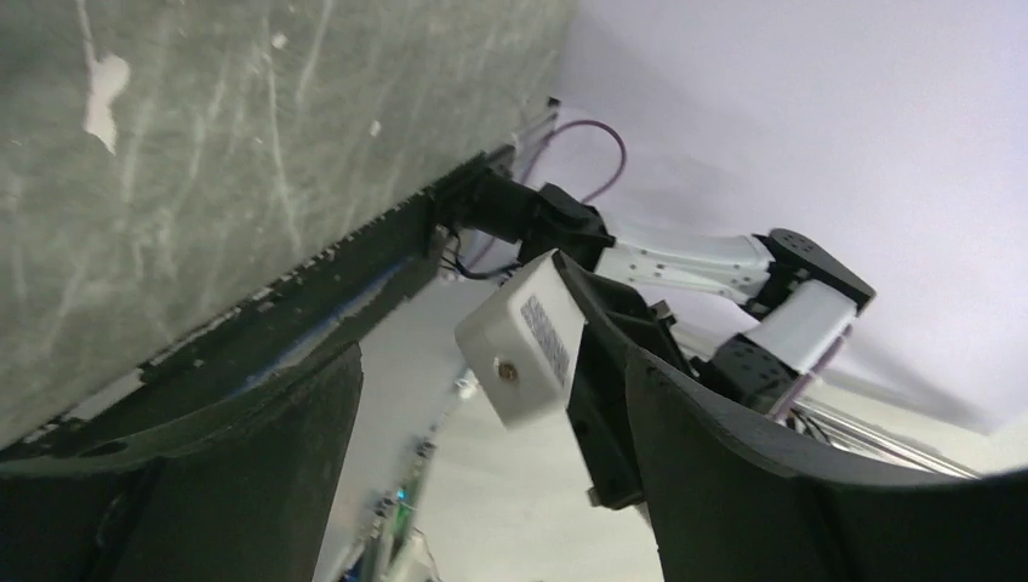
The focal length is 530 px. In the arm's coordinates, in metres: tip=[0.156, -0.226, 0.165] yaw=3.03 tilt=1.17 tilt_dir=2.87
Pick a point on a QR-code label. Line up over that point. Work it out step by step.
QR-code label: pixel (534, 314)
Spot straight below the gripper: (491, 355)
Offset right in the image ≈ 0.018 m
Offset up in the image ≈ -0.003 m
Image right, in the arm's axes = (cos(yaw), sin(yaw)) = (cos(3.03), sin(3.03)) = (-0.994, 0.111)
Image up, in the arm's axes = (-sin(yaw), cos(yaw)) = (-0.111, -0.994)
Move = offset right × image right + offset up × image up = 0.018 × (-0.994, 0.111) + (-0.003) × (-0.111, -0.994) = (-0.018, 0.005) m
Goal = tip + move = (0.156, -0.226) + (-0.018, 0.005) = (0.138, -0.221) m
Distance to move = √((-0.018)² + 0.005²) = 0.019 m
Lined up to begin with (within 0.02 m)? 0.019 < 0.02, so yes
